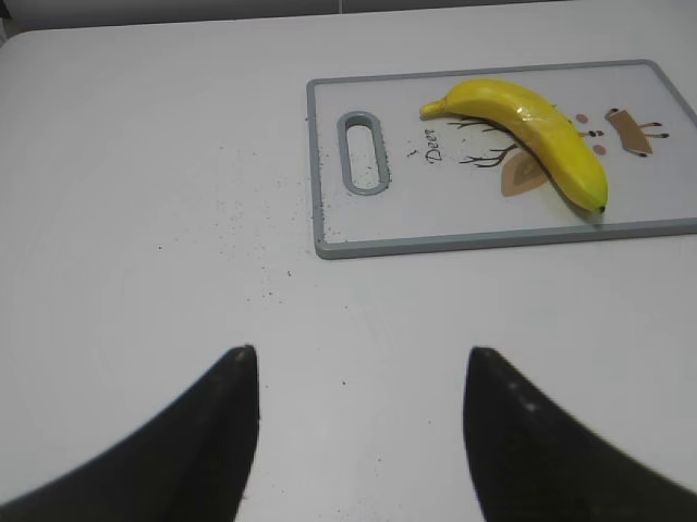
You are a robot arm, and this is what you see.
Operator: In this picture, how far from the camera is the point at (8, 350), in inches? Tell me briefly.
Robot: Somewhere near 14.8 inches.
Operator: Taking depth into account, what's the distance between the point at (16, 409) and the point at (554, 437), in inches? Tell me briefly.
Robot: Close to 14.6 inches.
Operator: Camera distance of the point at (554, 437), in inches? Answer in a sentence.
Robot: That's 3.2 inches.
Operator: So how far away from us is the point at (210, 435) in this picture, in inches? Tell me briefly.
Robot: Somewhere near 3.4 inches.
Operator: how far away is the point at (427, 136) from the point at (635, 278)
Measure in inches. Answer in a sentence.
Robot: It's about 8.3 inches.
